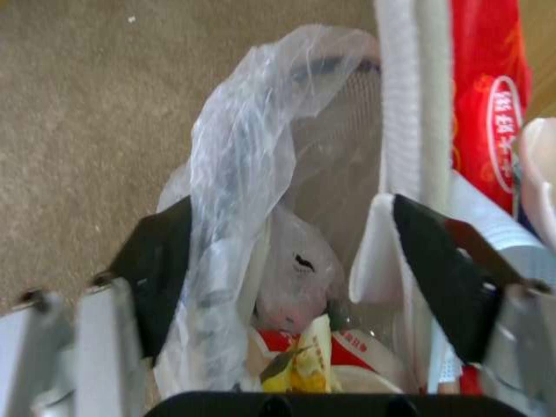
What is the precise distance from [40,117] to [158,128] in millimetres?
165

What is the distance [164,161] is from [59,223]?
0.15 m

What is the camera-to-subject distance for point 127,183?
0.40 m

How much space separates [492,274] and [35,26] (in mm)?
639

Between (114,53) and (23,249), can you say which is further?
(114,53)

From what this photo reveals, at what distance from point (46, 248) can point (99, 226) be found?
66mm

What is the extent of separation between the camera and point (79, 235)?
1.214ft

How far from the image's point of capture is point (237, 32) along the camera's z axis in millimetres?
560

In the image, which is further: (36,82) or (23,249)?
(36,82)

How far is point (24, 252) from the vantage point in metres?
0.35

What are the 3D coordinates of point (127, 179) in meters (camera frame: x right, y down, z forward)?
(-0.215, -0.033, 0.401)

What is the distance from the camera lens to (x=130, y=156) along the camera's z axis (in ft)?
1.36

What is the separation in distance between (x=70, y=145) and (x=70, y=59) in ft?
0.41

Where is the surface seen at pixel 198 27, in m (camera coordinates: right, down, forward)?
(-0.152, -0.263, 0.539)

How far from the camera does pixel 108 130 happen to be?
0.42 m

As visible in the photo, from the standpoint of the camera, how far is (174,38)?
514mm

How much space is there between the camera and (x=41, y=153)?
0.40 meters

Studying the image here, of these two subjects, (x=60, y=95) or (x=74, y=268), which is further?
(x=60, y=95)

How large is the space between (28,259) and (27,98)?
7.56 inches

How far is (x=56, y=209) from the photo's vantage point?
376 millimetres

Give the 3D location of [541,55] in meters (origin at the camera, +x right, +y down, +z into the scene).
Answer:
(0.273, -0.120, 0.290)
